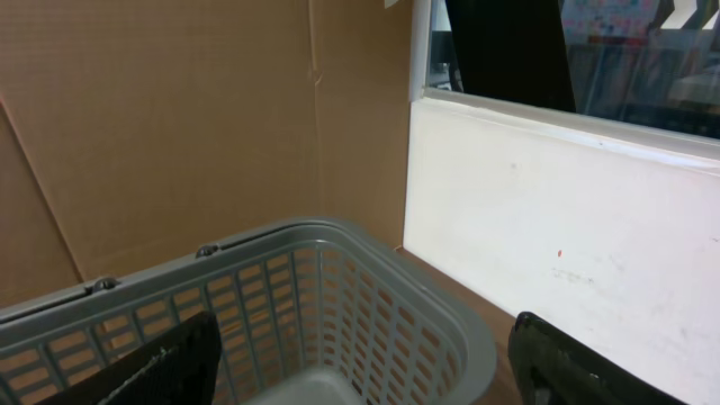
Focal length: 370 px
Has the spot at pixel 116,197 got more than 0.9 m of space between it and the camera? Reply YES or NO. NO
